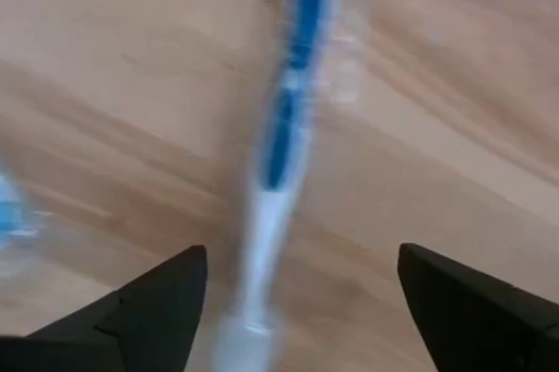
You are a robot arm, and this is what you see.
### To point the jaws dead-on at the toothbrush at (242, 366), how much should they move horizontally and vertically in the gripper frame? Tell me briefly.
About 2.2 centimetres to the left and 4.5 centimetres down.

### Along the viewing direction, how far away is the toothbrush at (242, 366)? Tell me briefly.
It's roughly 12.5 centimetres from the lens.

